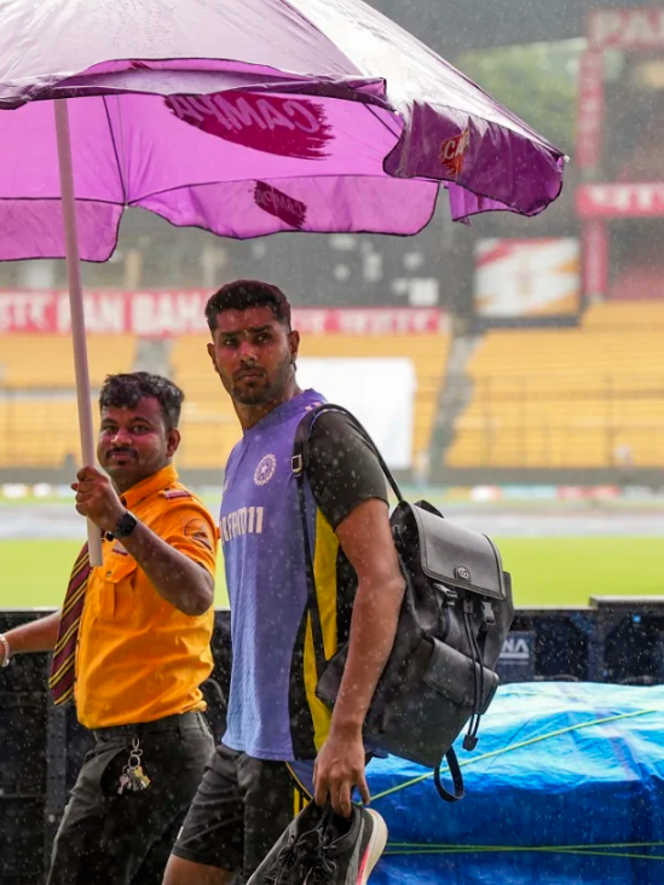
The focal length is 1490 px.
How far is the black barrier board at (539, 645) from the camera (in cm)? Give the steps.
Endpoints: (497, 662), (590, 662)
True size ≈ 33.5 cm
Size in the image = 590 - 497 = 93 px
Distance = focal length · true size / size in the image = 1490 · 33.5 / 93 = 536.7 cm
